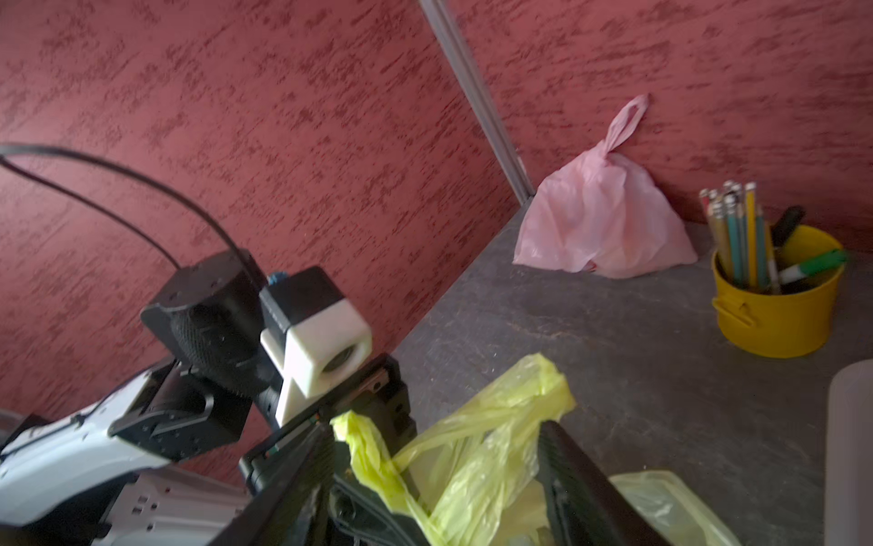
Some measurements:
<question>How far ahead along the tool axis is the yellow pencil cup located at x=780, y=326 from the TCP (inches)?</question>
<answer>8.1 in or so.</answer>
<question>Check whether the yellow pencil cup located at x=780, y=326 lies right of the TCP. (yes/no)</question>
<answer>yes</answer>
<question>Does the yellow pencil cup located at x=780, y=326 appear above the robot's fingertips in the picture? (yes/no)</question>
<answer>Yes.</answer>
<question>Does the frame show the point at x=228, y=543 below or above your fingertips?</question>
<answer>The point at x=228, y=543 appears below the fingertips in the frame.</answer>
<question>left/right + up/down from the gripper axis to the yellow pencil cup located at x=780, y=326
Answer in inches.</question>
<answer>Move the gripper 14.6 in to the right and 4.4 in down.</answer>
